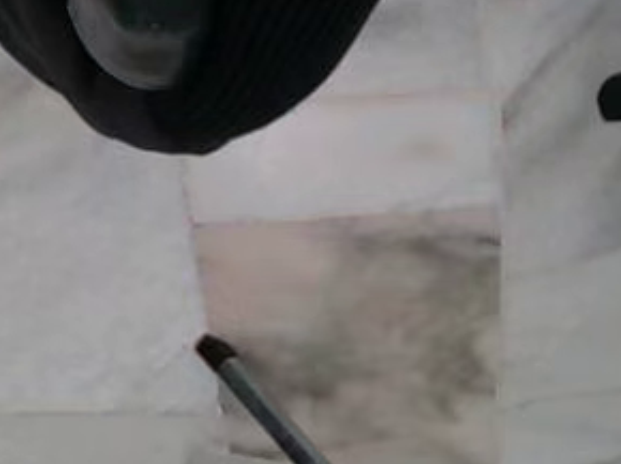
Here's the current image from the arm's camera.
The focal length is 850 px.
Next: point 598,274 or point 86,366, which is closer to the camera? point 86,366
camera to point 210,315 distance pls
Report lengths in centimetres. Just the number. 82.5
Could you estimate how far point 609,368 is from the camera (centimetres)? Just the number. 100.9
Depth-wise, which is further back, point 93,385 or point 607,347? point 607,347
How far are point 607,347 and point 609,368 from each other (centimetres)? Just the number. 3.1
